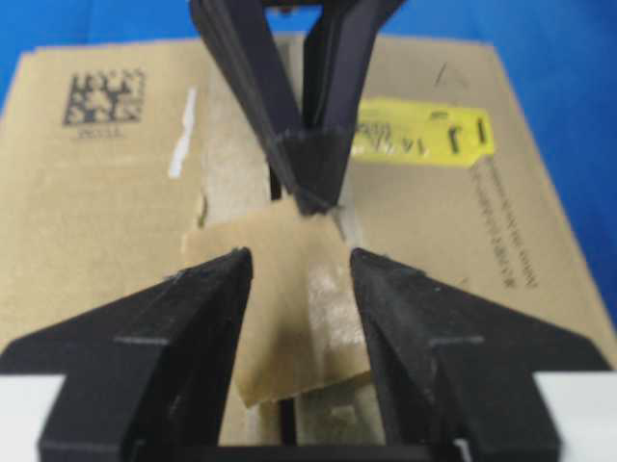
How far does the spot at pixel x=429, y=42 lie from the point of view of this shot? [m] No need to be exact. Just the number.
0.28

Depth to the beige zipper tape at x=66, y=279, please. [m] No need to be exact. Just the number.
Not in frame.

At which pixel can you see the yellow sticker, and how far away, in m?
x=424, y=135, 0.24 metres

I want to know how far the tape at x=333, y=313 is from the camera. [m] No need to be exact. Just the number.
0.18

